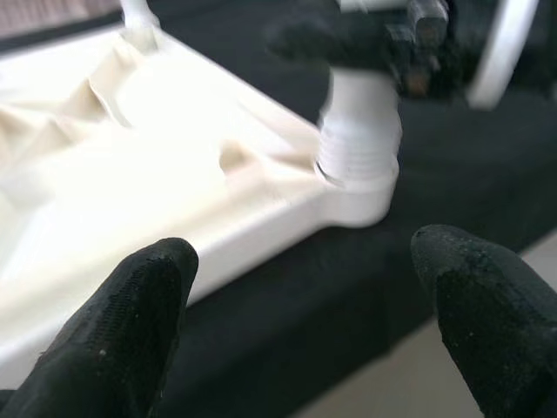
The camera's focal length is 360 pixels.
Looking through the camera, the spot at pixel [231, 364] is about 0.249m away.
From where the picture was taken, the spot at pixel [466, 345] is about 0.075m away.
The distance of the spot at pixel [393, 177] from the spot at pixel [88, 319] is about 0.268m.
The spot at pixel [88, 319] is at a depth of 0.064m.
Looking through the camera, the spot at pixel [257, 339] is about 0.253m away.
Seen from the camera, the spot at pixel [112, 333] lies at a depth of 0.062m.
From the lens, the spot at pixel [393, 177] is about 0.295m away.
